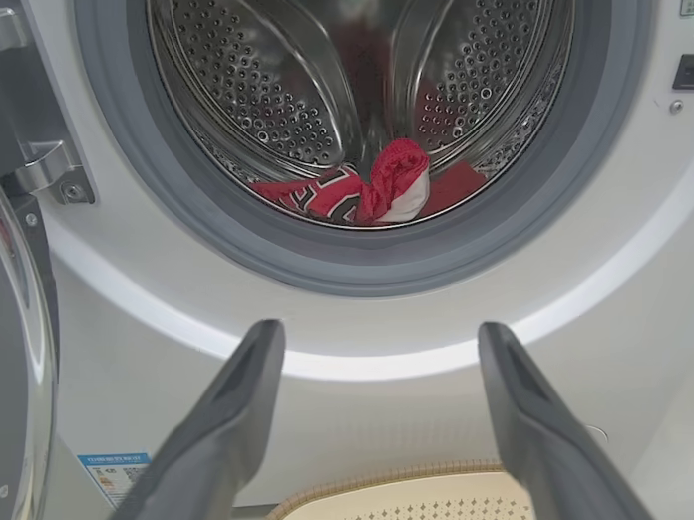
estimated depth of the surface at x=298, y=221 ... 382 millimeters
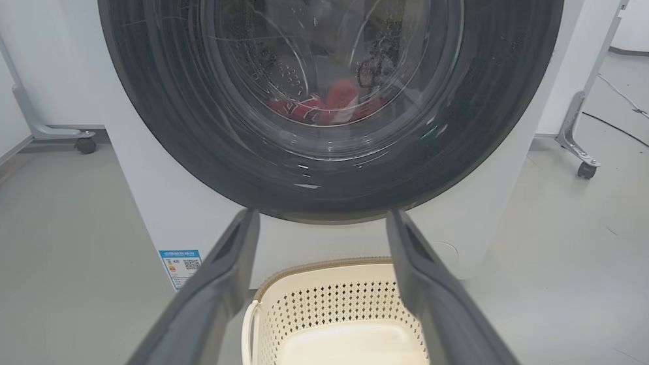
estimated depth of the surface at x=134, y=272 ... 641 millimeters
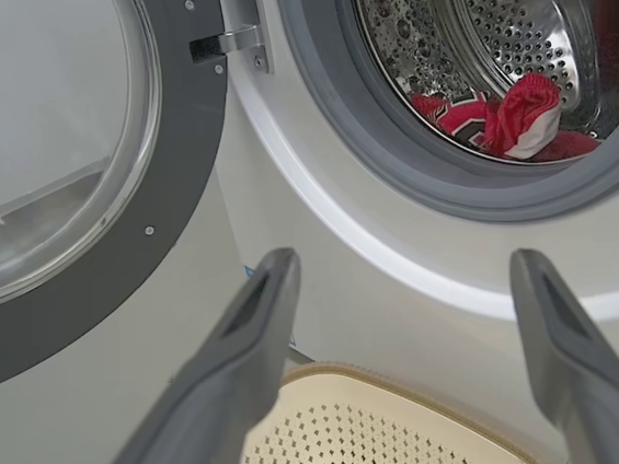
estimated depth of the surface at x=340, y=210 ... 495 millimeters
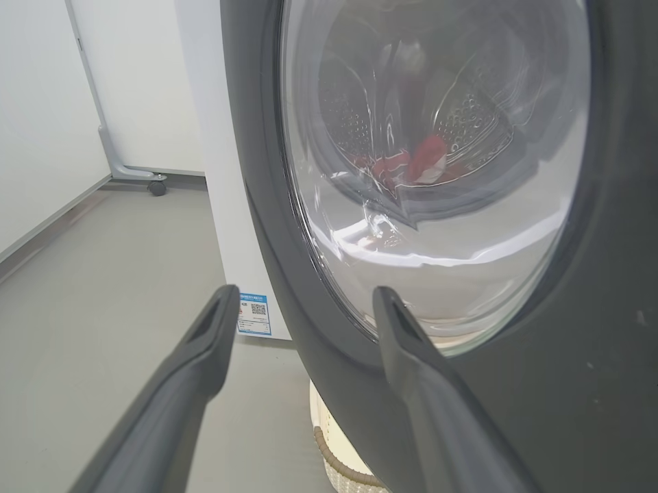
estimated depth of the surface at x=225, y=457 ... 468 millimeters
